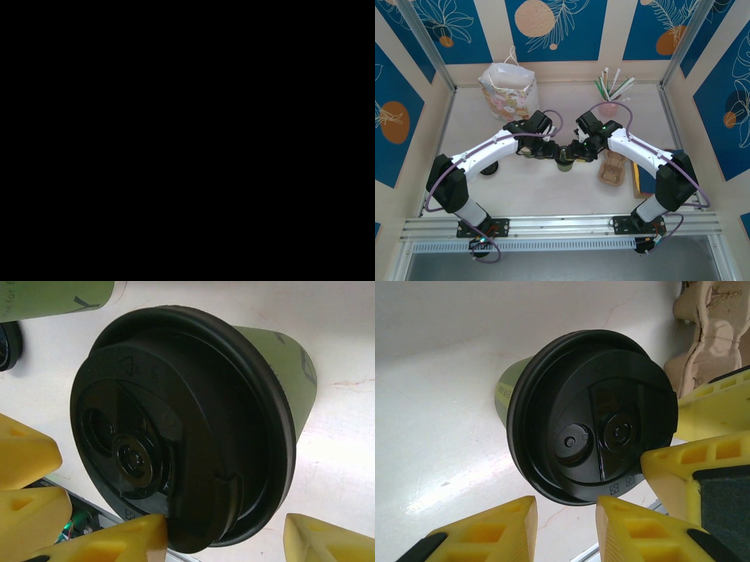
Prompt: Should you shift left or right to be lined up with the lidless green cup located at (56,290)?
Response: I'd say left.

Prompt: Approach-axis distance from fingertips to the lidless green cup located at (56,290), please. A rough figure will do.
Response: 12 cm in the pointing direction.

